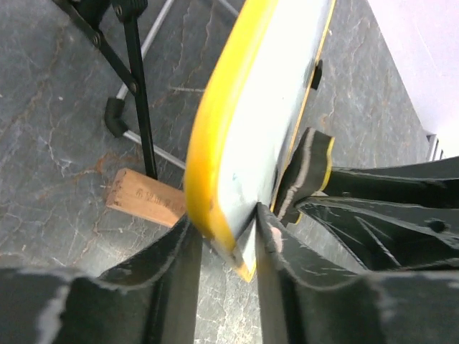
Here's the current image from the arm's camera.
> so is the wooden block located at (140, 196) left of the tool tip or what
Yes
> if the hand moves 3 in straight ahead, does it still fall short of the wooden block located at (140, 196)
No
